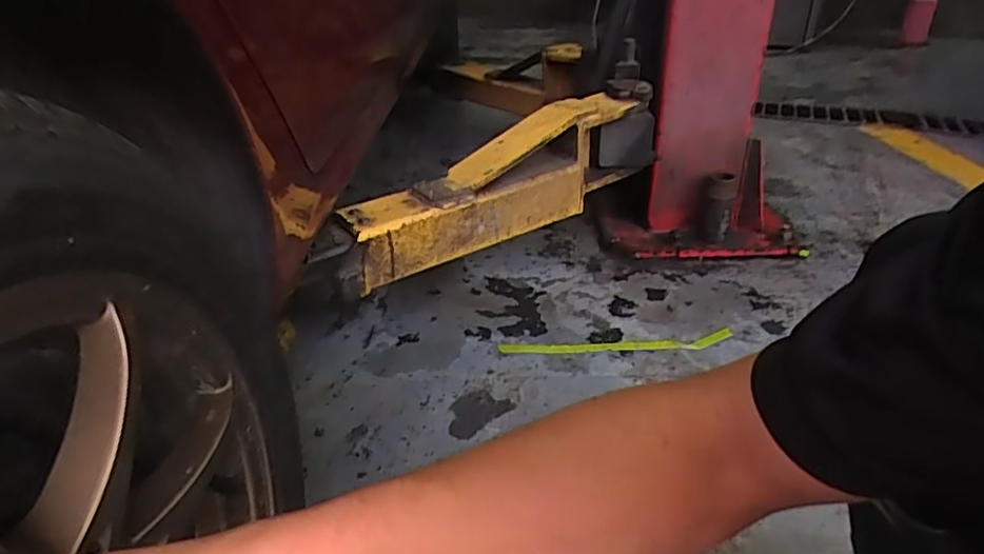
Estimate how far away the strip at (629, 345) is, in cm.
103.0
